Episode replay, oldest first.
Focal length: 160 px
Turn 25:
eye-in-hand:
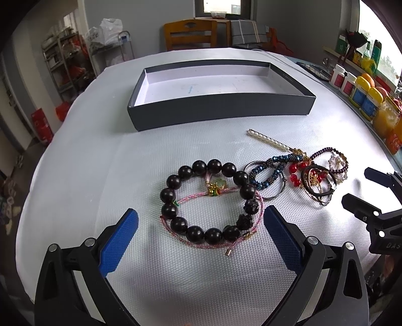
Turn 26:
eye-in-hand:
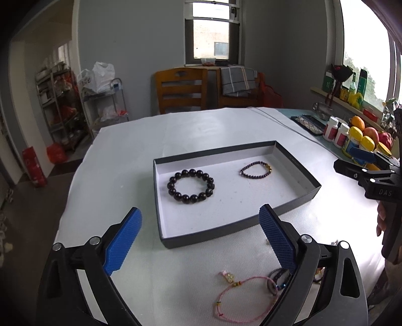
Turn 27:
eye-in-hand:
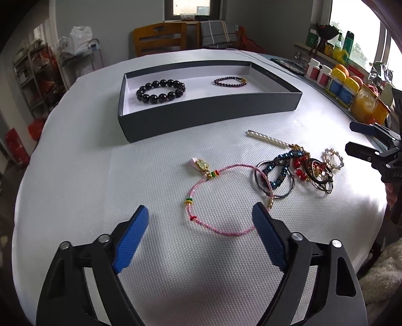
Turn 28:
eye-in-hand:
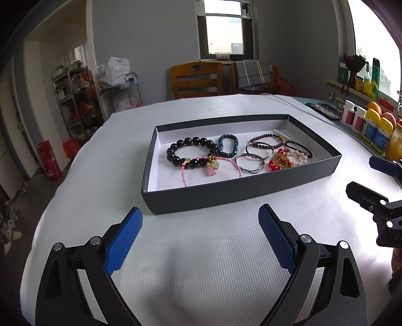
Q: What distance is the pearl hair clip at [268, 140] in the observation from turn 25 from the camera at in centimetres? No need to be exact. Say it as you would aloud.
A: eighteen centimetres
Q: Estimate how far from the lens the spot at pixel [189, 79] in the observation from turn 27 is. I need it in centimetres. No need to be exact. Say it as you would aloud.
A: twenty-nine centimetres
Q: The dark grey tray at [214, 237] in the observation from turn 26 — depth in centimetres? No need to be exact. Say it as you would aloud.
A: twenty-one centimetres
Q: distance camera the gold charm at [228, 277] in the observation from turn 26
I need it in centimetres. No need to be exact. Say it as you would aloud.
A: seventeen centimetres
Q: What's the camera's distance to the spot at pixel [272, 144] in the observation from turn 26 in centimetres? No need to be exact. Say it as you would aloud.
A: thirty-six centimetres
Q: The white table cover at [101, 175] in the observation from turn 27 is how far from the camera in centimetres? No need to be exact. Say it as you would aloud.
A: fifteen centimetres
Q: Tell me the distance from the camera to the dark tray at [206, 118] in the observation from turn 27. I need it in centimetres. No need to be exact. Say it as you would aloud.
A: nineteen centimetres
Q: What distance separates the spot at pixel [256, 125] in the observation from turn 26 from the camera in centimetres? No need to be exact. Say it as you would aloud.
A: fifty-two centimetres
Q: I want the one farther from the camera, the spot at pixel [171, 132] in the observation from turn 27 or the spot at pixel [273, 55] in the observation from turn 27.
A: the spot at pixel [273, 55] in the observation from turn 27
